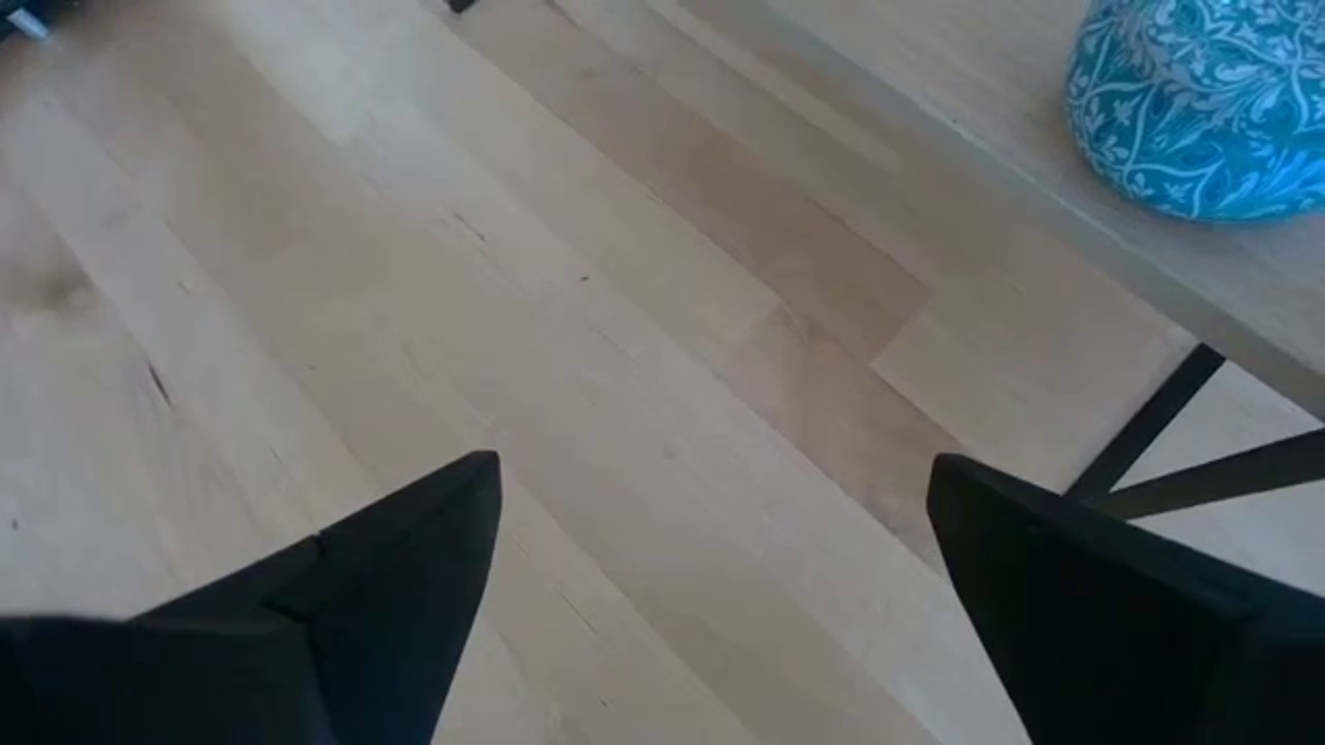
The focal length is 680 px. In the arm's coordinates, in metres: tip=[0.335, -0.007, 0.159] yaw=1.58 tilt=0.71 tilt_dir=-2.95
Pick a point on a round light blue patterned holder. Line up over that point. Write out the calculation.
Round light blue patterned holder: pixel (1197, 71)
Going straight down, the gripper lands at: (752, 557)
Offset right in the image ≈ 0.082 m
Offset up in the image ≈ 0.065 m
Image right, in the arm's axes = (cos(yaw), sin(yaw)) = (cos(1.58), sin(1.58)) = (-0.009, 1.000)
Image up, in the arm's axes = (-sin(yaw), cos(yaw)) = (-1.000, -0.009)
Move = offset right * image right + offset up * image up = 0.082 * (-0.009, 1.000) + 0.065 * (-1.000, -0.009) = (-0.066, 0.081) m
Target = tip + move = (0.335, -0.007) + (-0.066, 0.081) = (0.269, 0.074) m
Length of the move = sqrt((-0.066)^2 + 0.081^2) = 0.104 m
Lined up before the move (within 0.02 m)? 0.104 >= 0.02, so no
